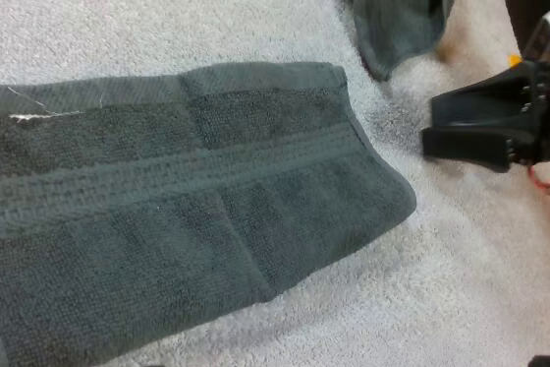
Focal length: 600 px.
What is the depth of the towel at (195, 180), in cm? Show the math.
Actual size: about 14.6 cm
Edge pixels: (185, 73), (209, 320)
Size in the image = sqrt((209 - 185)^2 + (320 - 73)^2) = 248 px
Depth = focal length * actual size / size in the image = 600 * 14.6 / 248 = 35.3 cm
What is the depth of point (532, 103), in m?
0.407
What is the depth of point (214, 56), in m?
0.373
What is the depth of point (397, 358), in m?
0.415
